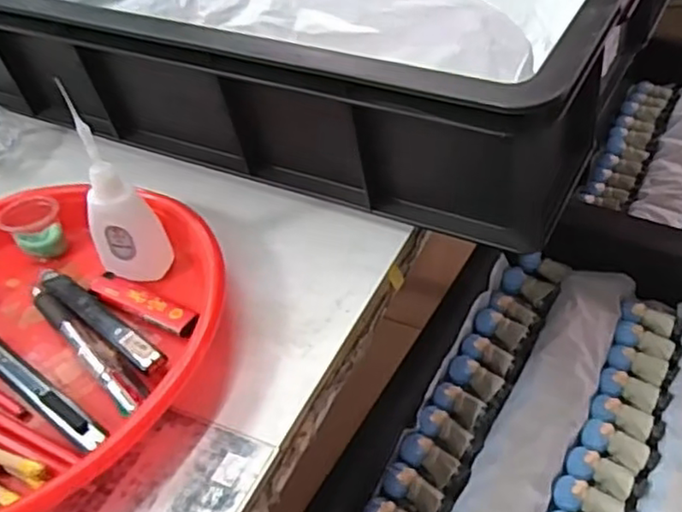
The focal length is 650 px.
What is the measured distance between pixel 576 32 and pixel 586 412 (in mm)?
317

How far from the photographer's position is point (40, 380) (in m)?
0.40

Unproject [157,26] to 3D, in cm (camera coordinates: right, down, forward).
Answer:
(-11.2, -14.5, 43.1)

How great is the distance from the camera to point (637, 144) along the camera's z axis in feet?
2.60

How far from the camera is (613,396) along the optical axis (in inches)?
21.11

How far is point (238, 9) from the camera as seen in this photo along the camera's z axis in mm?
461

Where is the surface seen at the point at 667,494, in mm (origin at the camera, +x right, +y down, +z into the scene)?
(243, 178, 460)

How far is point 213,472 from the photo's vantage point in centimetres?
35.3

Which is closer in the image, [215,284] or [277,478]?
[277,478]

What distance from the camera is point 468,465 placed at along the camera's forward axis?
1.703 ft

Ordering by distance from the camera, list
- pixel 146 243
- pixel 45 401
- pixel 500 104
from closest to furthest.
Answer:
pixel 500 104, pixel 45 401, pixel 146 243

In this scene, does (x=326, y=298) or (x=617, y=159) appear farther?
(x=617, y=159)

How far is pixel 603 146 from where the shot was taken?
803mm

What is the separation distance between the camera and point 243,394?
0.39 meters

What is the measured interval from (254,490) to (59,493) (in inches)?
3.53

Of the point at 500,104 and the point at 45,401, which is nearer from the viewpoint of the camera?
the point at 500,104

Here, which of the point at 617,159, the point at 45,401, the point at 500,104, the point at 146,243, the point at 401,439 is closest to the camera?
the point at 500,104

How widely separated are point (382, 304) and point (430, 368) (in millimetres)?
156

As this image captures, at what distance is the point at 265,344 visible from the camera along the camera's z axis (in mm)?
406

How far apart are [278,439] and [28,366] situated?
0.16 m

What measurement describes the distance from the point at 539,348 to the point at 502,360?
0.04 metres

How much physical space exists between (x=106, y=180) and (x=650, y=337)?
0.46 meters

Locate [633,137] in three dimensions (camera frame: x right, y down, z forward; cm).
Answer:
(38.0, -15.4, 80.5)
